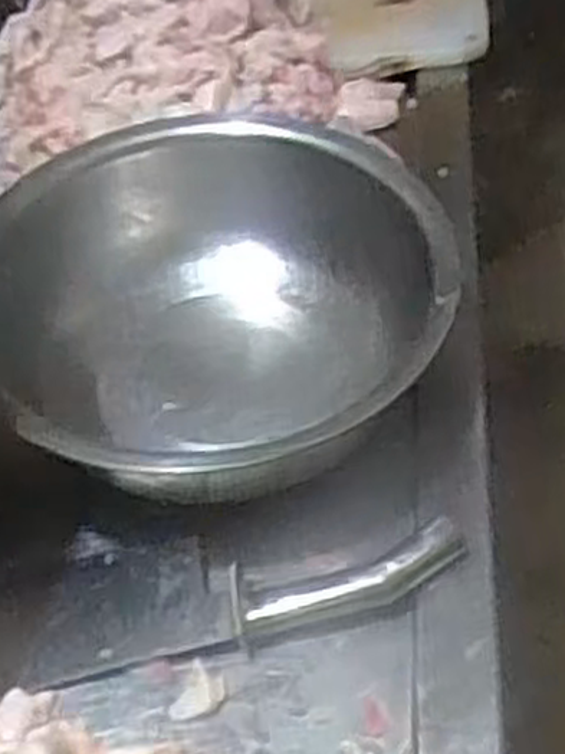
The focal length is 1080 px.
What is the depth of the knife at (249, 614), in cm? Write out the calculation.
Edges: (32, 689), (463, 540)
True span across the view ≈ 29.4 cm
Span in the image = √((463 - 32)² + (689 - 540)²) = 456 px
Distance from the camera = focal length · true span / span in the image = 1080 · 29.4 / 456 = 69.6 cm
